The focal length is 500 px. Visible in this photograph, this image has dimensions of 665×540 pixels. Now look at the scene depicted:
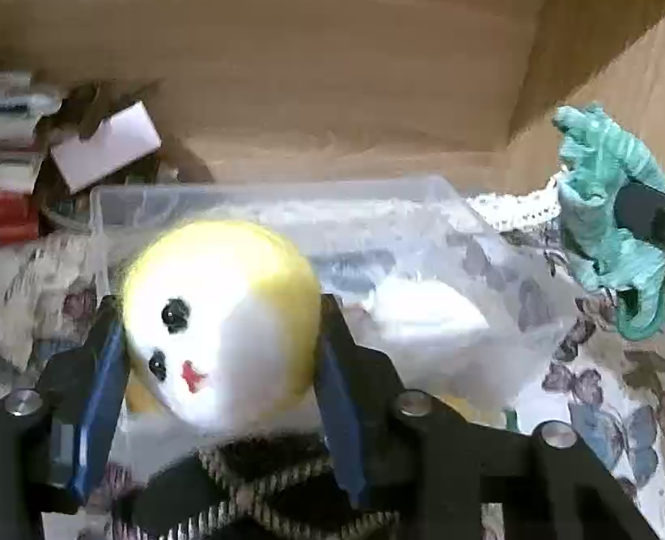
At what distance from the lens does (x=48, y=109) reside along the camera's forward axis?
23.6 cm

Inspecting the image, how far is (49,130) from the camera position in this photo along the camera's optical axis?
0.906ft

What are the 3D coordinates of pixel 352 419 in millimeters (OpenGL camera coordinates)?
(4, -25, -82)

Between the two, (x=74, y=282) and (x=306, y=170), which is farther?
(x=306, y=170)

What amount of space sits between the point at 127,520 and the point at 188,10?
348mm

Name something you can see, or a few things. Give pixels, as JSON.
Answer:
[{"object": "clear plastic box", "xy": [286, 200]}]

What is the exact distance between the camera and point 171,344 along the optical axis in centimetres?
9.7

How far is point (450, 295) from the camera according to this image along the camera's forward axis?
0.289 m

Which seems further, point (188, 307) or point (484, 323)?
point (484, 323)

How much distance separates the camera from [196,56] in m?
0.359

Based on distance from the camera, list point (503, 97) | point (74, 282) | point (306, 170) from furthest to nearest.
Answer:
point (503, 97) → point (306, 170) → point (74, 282)

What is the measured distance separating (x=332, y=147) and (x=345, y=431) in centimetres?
42.0

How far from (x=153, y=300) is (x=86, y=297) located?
223 mm

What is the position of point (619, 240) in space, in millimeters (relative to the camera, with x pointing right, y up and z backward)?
(116, 6, -175)

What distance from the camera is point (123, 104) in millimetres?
300

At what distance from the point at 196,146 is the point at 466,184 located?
34.5 cm

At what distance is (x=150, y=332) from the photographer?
9.9 cm

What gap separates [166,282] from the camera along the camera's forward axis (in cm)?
9.8
